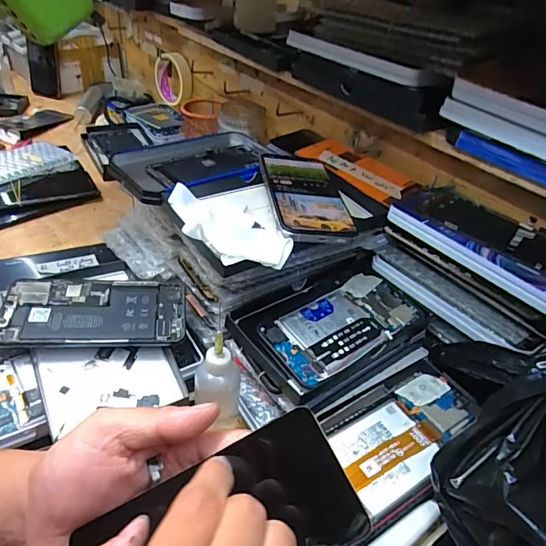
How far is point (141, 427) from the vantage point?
0.759 ft

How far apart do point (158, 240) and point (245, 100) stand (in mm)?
354

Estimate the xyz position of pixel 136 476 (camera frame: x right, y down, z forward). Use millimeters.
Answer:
(-77, 115, 237)

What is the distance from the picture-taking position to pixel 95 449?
0.737ft

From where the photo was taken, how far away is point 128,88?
2.985 ft

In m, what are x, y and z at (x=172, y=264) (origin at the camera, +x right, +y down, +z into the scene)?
(-0.103, -0.009, 0.434)

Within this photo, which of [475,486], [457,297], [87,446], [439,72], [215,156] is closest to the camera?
[87,446]

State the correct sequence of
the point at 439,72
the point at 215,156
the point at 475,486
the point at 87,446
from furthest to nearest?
the point at 215,156, the point at 439,72, the point at 475,486, the point at 87,446

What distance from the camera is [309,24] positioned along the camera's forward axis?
453 millimetres

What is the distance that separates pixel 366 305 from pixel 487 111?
18.9 centimetres

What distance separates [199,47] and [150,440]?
2.281 ft

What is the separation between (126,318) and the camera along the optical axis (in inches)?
14.71

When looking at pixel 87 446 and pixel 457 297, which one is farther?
pixel 457 297

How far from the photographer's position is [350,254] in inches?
18.35

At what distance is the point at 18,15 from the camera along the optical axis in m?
0.329

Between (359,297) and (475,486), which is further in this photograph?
(359,297)

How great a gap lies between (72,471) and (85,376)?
136 millimetres

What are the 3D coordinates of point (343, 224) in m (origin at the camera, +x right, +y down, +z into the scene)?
(0.060, -0.042, 0.374)

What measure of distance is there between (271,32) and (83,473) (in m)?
0.570

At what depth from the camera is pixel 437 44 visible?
1.200 feet

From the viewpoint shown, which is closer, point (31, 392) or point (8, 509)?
point (8, 509)

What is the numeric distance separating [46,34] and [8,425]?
308 mm

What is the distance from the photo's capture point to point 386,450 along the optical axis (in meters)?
0.312
